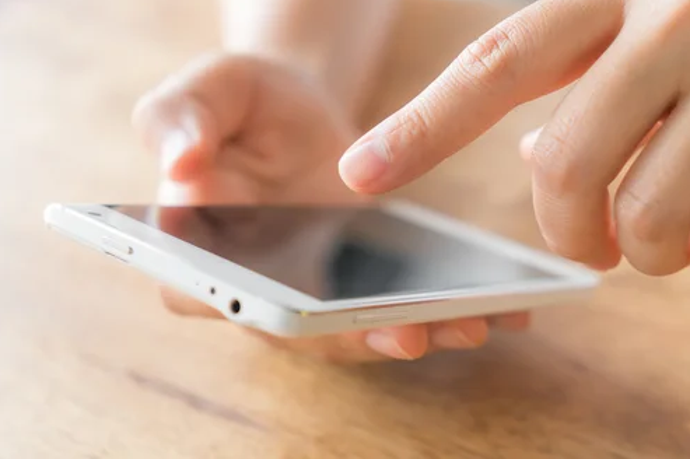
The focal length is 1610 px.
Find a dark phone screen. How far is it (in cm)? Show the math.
Pixel: (338, 248)
Edges: (115, 206), (552, 277)
Span in pixels = sqrt((552 - 115)**2 + (277 - 206)**2) = 443 px
Real span ~ 10.5 cm
Distance = focal length * real span / span in pixels = 1610 * 10.5 / 443 = 38.2 cm
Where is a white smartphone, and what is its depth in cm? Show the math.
Pixel: (326, 262)
Edges: (49, 224), (591, 287)
Span in pixels = sqrt((591 - 49)**2 + (287 - 224)**2) = 546 px
Real span ~ 12.3 cm
Distance = focal length * real span / span in pixels = 1610 * 12.3 / 546 = 36.3 cm
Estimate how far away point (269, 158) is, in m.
0.44
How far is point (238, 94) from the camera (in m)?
0.43
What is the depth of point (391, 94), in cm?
52.5
